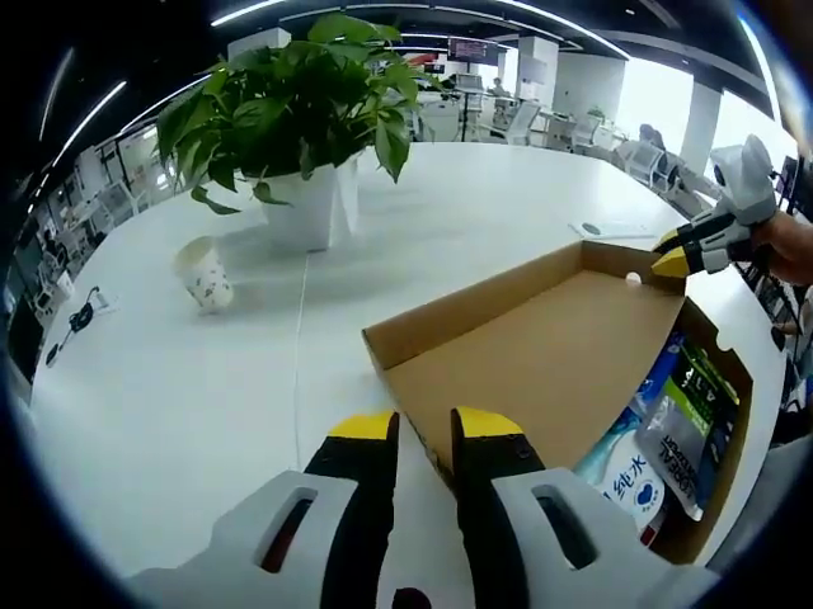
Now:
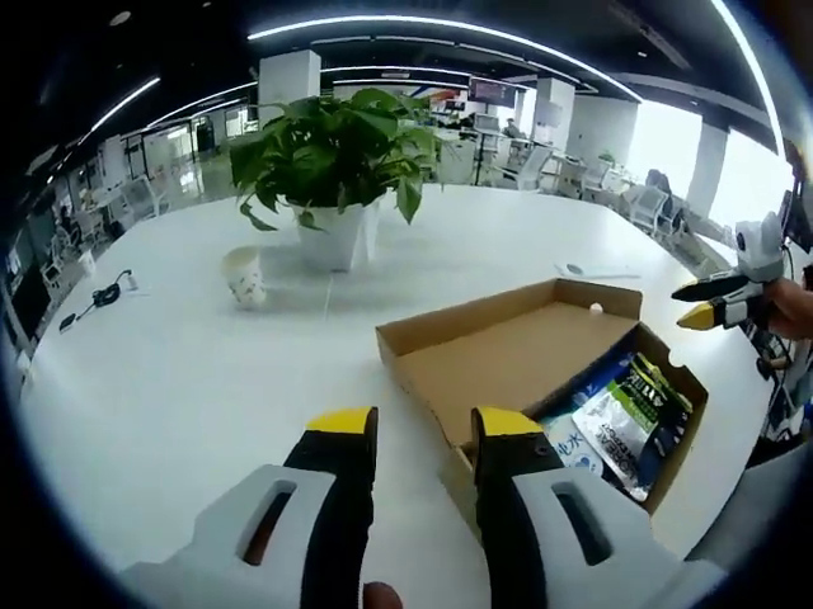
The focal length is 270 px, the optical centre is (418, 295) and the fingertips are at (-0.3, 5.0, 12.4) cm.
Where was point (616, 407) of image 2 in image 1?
[675, 413]
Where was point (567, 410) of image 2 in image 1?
[626, 425]
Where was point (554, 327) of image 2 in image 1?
[591, 307]
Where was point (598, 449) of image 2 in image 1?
[661, 471]
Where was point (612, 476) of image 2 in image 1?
[672, 498]
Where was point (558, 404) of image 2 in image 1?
[617, 418]
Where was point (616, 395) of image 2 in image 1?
[675, 397]
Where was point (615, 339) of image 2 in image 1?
[668, 322]
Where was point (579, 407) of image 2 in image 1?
[639, 419]
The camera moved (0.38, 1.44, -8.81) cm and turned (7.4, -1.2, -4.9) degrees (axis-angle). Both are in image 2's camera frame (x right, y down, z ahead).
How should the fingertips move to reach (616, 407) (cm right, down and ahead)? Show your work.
Same point in image 1: (675, 413)
Lens distortion: too large to triangulate
Estimated depth ≈ 19.2 cm
Right of the camera ≈ 19.3 cm
Down from the camera ≈ 11.0 cm
From the fingertips = (right, down, depth) - fingertips = (19.3, 11.0, 19.2) - (-0.3, 5.0, 12.4) = (19.6, 6.0, 6.8) cm
If I closed now, would that point be between the fingertips? no
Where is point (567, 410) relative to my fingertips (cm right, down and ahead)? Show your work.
Same point in image 1: (626, 425)
Lens distortion: too large to triangulate
Estimated depth ≈ 20.2 cm
Right of the camera ≈ 13.6 cm
Down from the camera ≈ 10.5 cm
From the fingertips = (right, down, depth) - fingertips = (13.6, 10.5, 20.2) - (-0.3, 5.0, 12.4) = (13.9, 5.5, 7.8) cm
If I closed now, would that point be between the fingertips? no
